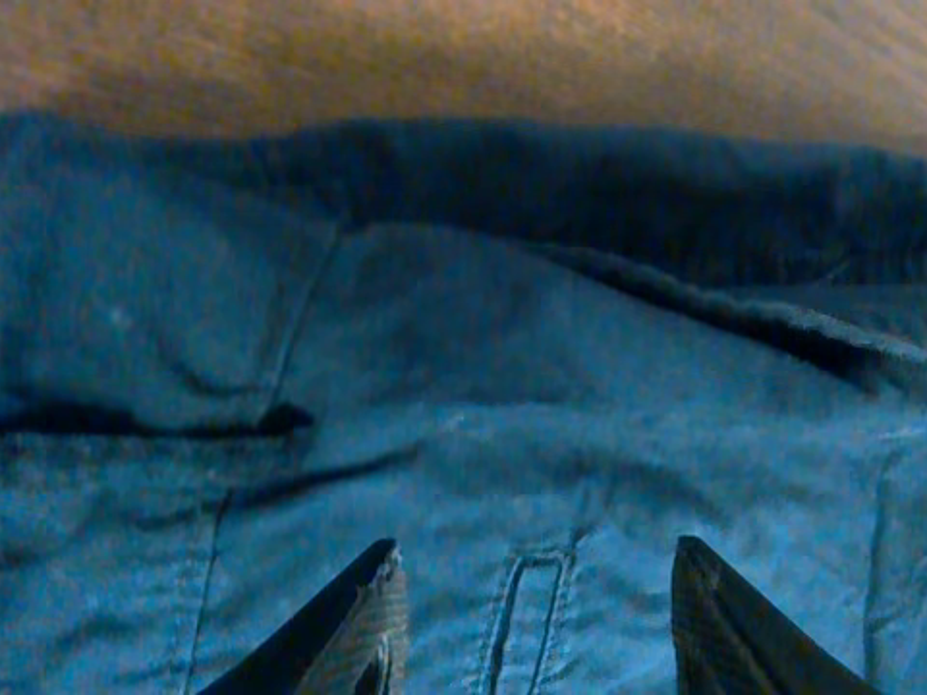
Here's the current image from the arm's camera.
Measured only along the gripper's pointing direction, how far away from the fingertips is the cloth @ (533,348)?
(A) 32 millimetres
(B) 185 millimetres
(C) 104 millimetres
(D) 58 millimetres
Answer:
(D)
